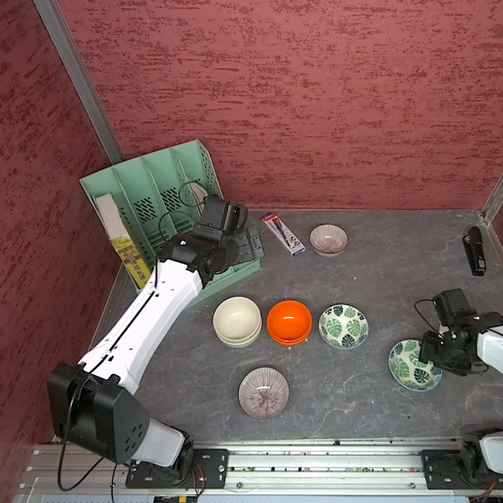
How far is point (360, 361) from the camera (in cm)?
90.8
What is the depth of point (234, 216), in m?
0.626
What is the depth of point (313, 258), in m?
1.112
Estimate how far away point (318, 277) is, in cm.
106.5
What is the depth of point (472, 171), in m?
1.150
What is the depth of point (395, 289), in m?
1.044
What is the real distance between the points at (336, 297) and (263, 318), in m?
0.222
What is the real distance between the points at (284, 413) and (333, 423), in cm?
11.1
